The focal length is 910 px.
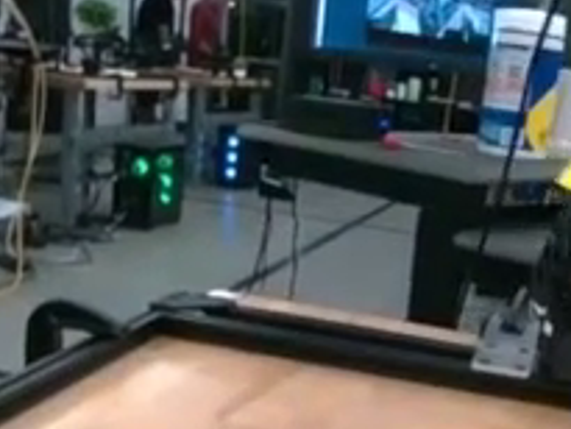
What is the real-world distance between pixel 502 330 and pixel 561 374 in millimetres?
108

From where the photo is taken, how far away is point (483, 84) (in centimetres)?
148.3

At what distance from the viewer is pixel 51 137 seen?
5451mm

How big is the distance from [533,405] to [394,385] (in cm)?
12.2

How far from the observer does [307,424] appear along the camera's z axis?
2.208ft

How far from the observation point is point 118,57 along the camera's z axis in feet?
18.478

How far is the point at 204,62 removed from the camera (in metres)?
5.981

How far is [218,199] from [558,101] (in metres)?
5.130

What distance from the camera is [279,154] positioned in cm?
147.1

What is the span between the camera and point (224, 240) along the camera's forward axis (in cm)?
540.2

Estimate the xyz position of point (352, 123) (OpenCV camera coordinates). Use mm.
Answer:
(109, -138, 1420)

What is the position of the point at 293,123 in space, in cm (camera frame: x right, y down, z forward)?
(2.0, -14.0, 146.5)

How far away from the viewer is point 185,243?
5.403 metres

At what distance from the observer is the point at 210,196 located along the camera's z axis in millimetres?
6458

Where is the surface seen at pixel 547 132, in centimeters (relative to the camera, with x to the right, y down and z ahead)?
(40.2, -12.7, 135.6)
